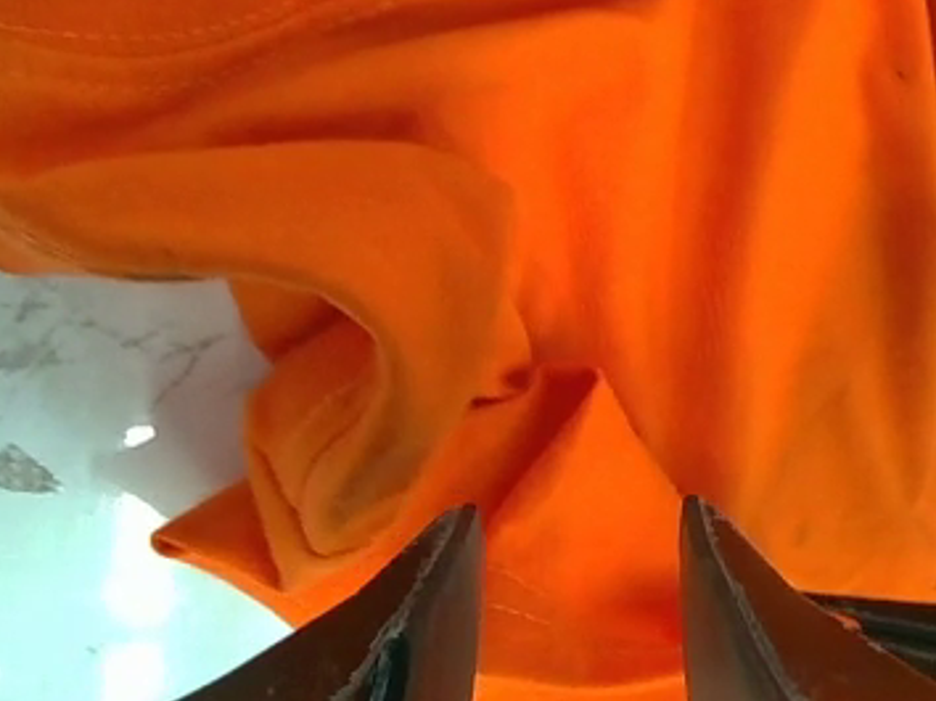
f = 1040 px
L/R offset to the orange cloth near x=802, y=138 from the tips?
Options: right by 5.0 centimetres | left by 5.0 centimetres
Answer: right by 5.0 centimetres
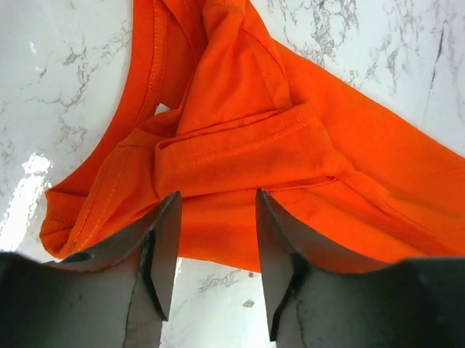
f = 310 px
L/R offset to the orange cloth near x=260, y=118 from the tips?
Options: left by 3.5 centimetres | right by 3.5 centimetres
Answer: right by 3.5 centimetres
